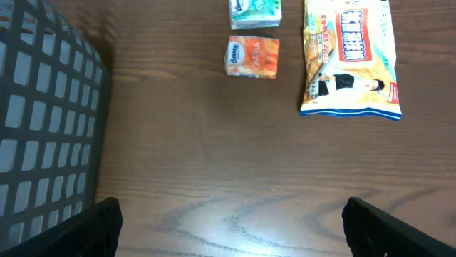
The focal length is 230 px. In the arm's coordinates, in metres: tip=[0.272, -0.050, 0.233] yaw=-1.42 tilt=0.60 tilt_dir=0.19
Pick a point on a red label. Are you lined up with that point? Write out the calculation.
Red label: at (353, 42)
Where the gripper would land if lowered straight down: (233, 176)
Gap right in the picture ≈ 0.164 m
Gap up in the picture ≈ 0.183 m
Picture right, in the arm's axes = (cos(yaw), sin(yaw)) = (cos(-1.42), sin(-1.42)) = (0.150, -0.989)
Picture up, in the arm's axes = (-sin(yaw), cos(yaw)) = (0.989, 0.150)
Move = gap right × picture right + gap up × picture up = 0.164 × (0.150, -0.989) + 0.183 × (0.989, 0.150) = (0.206, -0.135) m
Goal = tip + move = (0.272, -0.050) + (0.206, -0.135) = (0.478, -0.185) m
Distance to move = √(0.206² + (-0.135)²) = 0.246 m
Lined up (within 0.02 m)? 0.246 ≥ 0.02, so no
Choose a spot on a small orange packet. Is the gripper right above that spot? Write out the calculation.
Small orange packet: at (252, 51)
Where the gripper would land if lowered straight down: (233, 176)
Gap right in the picture ≈ 0.027 m
Gap up in the picture ≈ 0.176 m
Picture right, in the arm's axes = (cos(yaw), sin(yaw)) = (cos(-1.42), sin(-1.42)) = (0.150, -0.989)
Picture up, in the arm's axes = (-sin(yaw), cos(yaw)) = (0.989, 0.150)
Move = gap right × picture right + gap up × picture up = 0.027 × (0.150, -0.989) + 0.176 × (0.989, 0.150) = (0.178, 0.000) m
Goal = tip + move = (0.272, -0.050) + (0.178, 0.000) = (0.450, -0.050) m
Distance to move = √(0.178² + 0.000²) = 0.178 m
Lined up (within 0.02 m)? 0.178 ≥ 0.02, so no
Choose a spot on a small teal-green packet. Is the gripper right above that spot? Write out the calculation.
Small teal-green packet: at (254, 13)
Where the gripper would land if lowered straight down: (233, 176)
Gap right in the picture ≈ 0.029 m
Gap up in the picture ≈ 0.232 m
Picture right, in the arm's axes = (cos(yaw), sin(yaw)) = (cos(-1.42), sin(-1.42)) = (0.150, -0.989)
Picture up, in the arm's axes = (-sin(yaw), cos(yaw)) = (0.989, 0.150)
Move = gap right × picture right + gap up × picture up = 0.029 × (0.150, -0.989) + 0.232 × (0.989, 0.150) = (0.234, 0.006) m
Goal = tip + move = (0.272, -0.050) + (0.234, 0.006) = (0.506, -0.044) m
Distance to move = √(0.234² + 0.006²) = 0.234 m
Lined up (within 0.02 m)? 0.234 ≥ 0.02, so no
